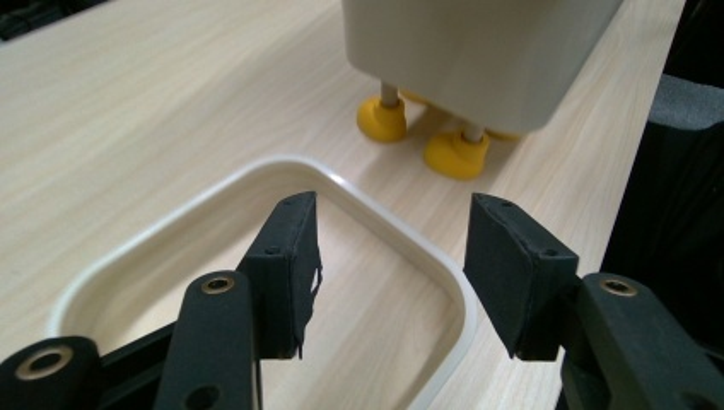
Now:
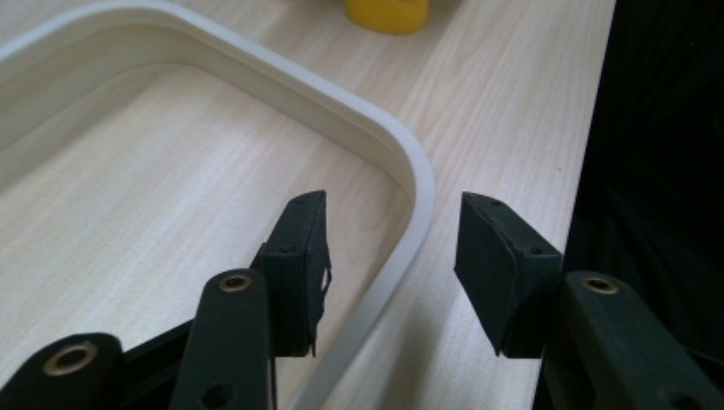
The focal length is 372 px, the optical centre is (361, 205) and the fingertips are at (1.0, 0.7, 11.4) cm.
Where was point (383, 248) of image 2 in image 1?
[440, 344]
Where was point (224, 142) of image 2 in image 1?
[333, 253]
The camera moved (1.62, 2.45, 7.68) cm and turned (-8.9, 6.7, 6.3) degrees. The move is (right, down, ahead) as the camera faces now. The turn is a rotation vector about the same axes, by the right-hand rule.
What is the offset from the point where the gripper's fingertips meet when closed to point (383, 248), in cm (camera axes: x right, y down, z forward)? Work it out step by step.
In image 1: (440, 344)
Lens distortion: small, but the parallax is too slight for a reliable depth
Depth by eye ≈ 14.2 cm
Right of the camera = (x − centre x) × depth / focal length = (383 − 361) × 14.2 / 372 = 0.8 cm
Down from the camera = (y − centre y) × depth / focal length = (248 − 205) × 14.2 / 372 = 1.6 cm
From the fingertips = (right, down, depth) − fingertips = (0.8, 1.6, 14.2) − (1.0, 0.7, 11.4) = (-0.2, 0.9, 2.8) cm
Between the fingers? no
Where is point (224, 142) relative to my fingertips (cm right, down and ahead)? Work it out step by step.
In image 1: (333, 253)
Lens distortion: small
Without the rotation = (333, 253) rotated by (8.9, -6.7, -6.3) degrees = (291, 200)
Parallax in x = 291 − 224 = 67 px
Pixels from centre = 291 − 361 = -70 px
Depth = (focal length × move right − pixels from centre × move ahead) / parallax = (372 × 1.62 − (-70) × 7.68) / 67 = (602.64 − (-537.6)) / 67 = 1140.24 / 67 = 17.0 cm
Right of the camera = (x − centre x) × depth / focal length = (224 − 361) × 17.0 / 372 = -6.3 cm
Down from the camera = (y − centre y) × depth / focal length = (142 − 205) × 17.0 / 372 = -2.9 cm
From the fingertips = (right, down, depth) − fingertips = (-6.3, -2.9, 17.0) − (1.0, 0.7, 11.4) = (-7.3, -3.6, 5.6) cm
Between the fingers? no
